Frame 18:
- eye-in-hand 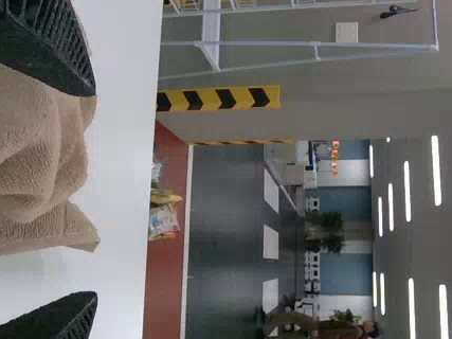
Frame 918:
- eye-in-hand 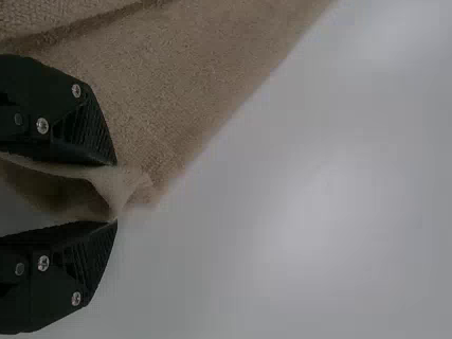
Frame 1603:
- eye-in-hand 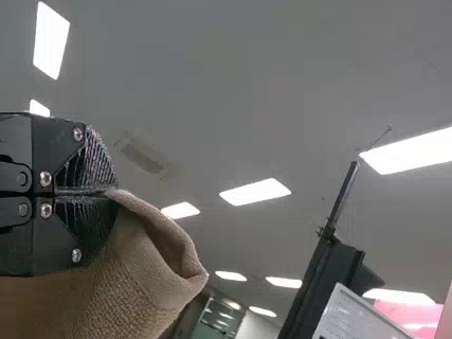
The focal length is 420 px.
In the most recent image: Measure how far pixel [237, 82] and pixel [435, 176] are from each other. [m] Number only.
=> 1.52
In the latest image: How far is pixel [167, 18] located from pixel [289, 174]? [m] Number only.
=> 1.71
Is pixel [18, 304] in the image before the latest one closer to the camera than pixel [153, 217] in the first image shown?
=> yes
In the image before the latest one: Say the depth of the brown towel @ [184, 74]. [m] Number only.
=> 0.27
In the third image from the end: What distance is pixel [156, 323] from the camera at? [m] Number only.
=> 2.58
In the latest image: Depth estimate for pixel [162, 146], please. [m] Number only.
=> 4.66
